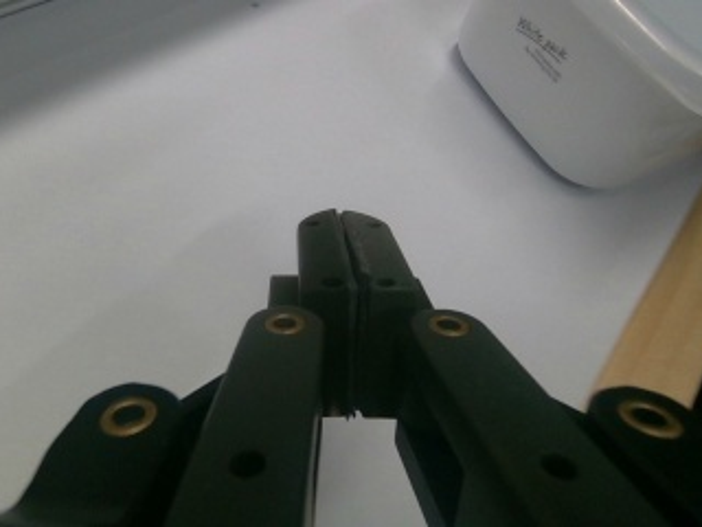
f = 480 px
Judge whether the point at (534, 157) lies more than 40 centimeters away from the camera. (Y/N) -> N.
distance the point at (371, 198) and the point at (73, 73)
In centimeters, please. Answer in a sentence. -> I get 11.6 centimeters.
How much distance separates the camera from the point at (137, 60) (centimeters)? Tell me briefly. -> Estimated at 17.1 centimeters.
